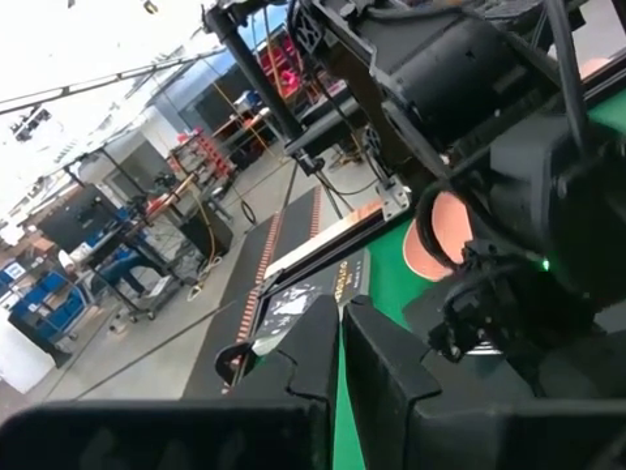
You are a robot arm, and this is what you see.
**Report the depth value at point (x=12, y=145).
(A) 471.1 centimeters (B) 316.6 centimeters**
A

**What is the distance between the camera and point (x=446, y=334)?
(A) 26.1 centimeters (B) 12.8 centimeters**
A

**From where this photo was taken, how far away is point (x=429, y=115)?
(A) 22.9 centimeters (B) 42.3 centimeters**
A

